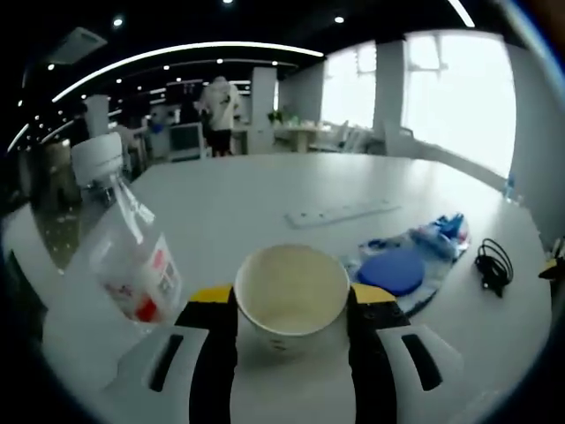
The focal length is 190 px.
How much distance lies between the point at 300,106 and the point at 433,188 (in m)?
5.159

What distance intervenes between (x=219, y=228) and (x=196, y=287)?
12.5 centimetres

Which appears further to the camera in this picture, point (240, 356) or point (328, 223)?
point (328, 223)

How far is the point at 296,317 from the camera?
0.124m

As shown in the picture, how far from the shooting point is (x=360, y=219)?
0.342 metres

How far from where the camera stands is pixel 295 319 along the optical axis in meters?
0.123

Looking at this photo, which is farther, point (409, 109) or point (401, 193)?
point (409, 109)

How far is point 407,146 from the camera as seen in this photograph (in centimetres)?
128.3

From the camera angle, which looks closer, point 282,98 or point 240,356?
point 240,356

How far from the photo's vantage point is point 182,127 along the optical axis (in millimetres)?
1525

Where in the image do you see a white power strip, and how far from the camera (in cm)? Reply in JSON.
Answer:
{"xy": [340, 212], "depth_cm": 36.2}

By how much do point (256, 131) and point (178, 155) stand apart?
1.373m

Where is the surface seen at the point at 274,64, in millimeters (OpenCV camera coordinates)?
(-427, -4109, 4207)

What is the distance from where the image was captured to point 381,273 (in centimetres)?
20.0

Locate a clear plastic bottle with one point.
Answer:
(124,252)

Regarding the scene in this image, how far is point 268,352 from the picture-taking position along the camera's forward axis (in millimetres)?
125

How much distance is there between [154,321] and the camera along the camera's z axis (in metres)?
0.078

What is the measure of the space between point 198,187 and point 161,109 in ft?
10.023

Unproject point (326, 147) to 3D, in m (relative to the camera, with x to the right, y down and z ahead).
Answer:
(0.498, -0.830, 2.447)

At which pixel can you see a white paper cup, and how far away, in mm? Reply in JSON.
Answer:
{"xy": [291, 291], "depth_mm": 126}
